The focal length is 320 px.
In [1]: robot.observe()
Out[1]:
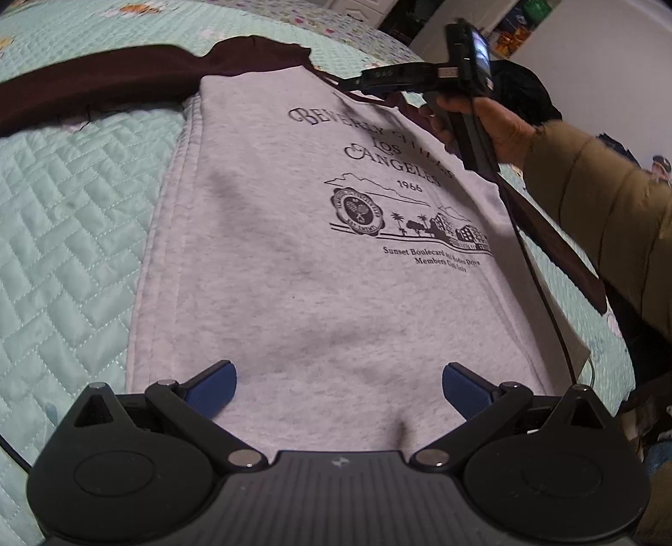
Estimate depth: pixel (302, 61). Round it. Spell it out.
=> Thirty-nine centimetres.
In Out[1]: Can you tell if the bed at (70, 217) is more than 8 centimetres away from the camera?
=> Yes.
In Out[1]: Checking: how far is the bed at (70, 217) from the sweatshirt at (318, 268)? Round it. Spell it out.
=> Sixteen centimetres.
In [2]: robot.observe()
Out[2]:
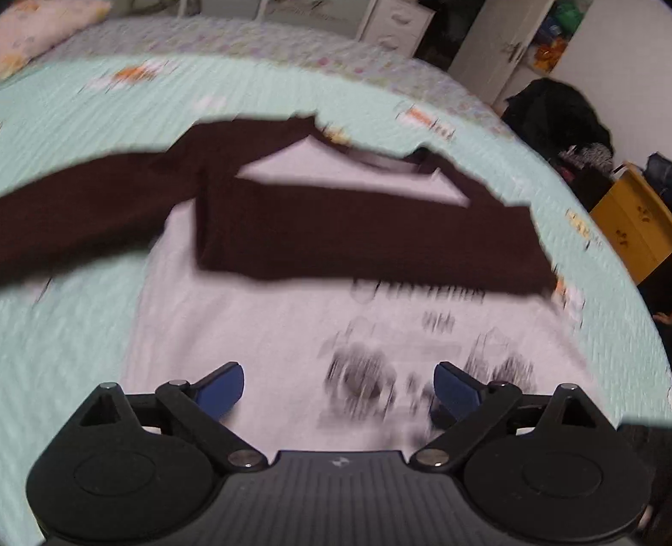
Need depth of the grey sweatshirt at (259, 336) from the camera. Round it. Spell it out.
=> Nineteen centimetres.
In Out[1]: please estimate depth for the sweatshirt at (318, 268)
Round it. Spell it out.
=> Nineteen centimetres.
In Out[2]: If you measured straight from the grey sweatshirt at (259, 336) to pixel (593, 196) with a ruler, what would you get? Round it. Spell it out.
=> One hundred fifty-four centimetres.
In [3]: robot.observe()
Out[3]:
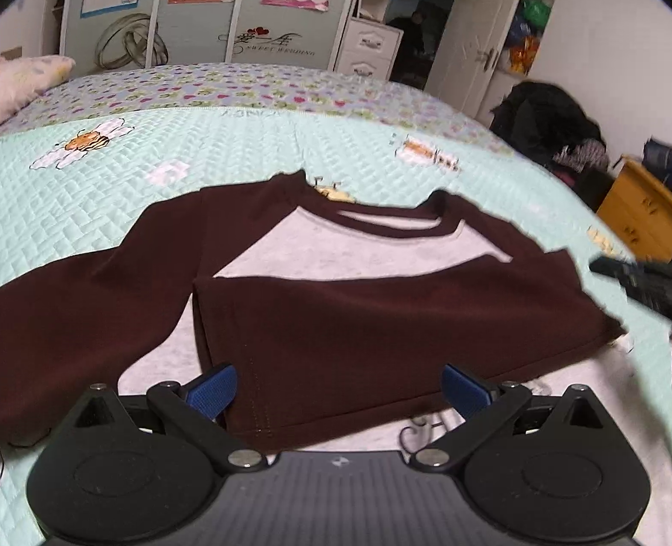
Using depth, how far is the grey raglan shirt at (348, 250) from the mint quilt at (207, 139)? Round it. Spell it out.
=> Twenty-nine centimetres.
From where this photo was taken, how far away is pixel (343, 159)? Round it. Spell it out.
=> Forty-two centimetres.
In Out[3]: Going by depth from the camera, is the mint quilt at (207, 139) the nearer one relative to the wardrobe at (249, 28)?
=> Yes.
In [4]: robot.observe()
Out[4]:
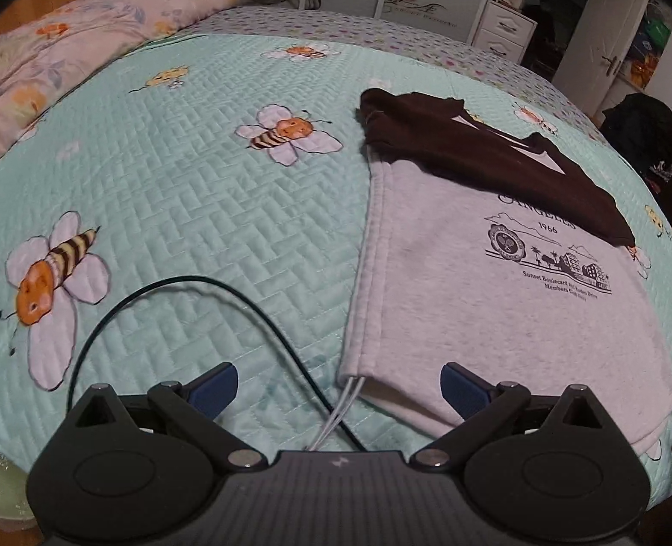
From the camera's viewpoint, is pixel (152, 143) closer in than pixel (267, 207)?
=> No.
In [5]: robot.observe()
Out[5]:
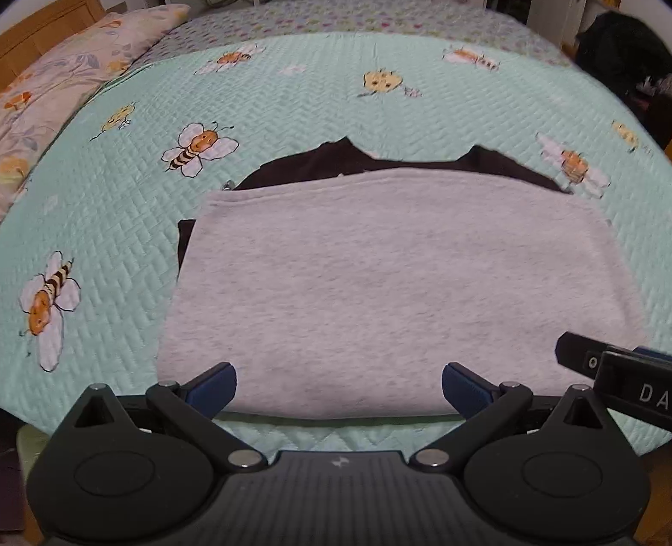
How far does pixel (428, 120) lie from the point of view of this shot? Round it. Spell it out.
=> Forty-two centimetres.
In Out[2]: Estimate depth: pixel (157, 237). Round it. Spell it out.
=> Twenty-two centimetres.
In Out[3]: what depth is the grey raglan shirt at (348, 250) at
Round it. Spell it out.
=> Twenty-six centimetres.
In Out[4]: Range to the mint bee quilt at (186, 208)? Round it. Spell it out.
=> Twenty-seven centimetres.
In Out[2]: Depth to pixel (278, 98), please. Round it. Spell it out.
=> Forty-four centimetres.
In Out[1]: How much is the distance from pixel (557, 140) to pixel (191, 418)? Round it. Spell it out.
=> Thirty-seven centimetres.
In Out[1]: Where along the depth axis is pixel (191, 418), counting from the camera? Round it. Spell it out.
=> Seven centimetres.
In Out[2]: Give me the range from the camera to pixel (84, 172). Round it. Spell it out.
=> Twenty-one centimetres.
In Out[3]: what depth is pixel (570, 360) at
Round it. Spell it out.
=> Twenty-one centimetres.
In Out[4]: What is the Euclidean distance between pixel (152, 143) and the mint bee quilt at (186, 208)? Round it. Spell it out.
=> Fifteen centimetres.
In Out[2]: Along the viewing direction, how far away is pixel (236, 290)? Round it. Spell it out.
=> Twenty centimetres.
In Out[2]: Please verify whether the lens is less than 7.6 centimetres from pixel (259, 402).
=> No.
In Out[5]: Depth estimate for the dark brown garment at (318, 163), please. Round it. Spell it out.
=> Thirty-four centimetres.
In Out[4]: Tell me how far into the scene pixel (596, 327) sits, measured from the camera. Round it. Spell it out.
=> Twenty-five centimetres.
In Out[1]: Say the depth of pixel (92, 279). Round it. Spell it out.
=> Thirteen centimetres.
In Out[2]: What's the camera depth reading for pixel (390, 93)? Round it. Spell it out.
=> Sixty-four centimetres.
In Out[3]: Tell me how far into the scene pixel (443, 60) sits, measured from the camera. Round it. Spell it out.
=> Two hundred forty-five centimetres.
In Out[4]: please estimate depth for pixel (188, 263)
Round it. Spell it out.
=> Twenty-three centimetres.
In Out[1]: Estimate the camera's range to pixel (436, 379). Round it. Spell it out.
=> Nineteen centimetres.
